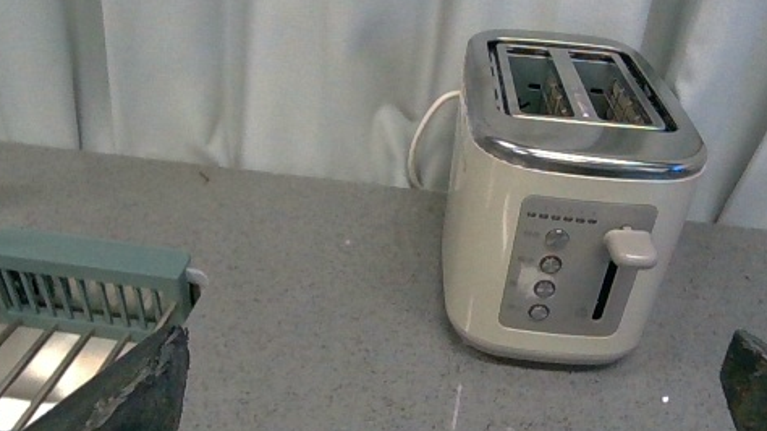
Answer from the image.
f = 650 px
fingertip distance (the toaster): 0.304 meters
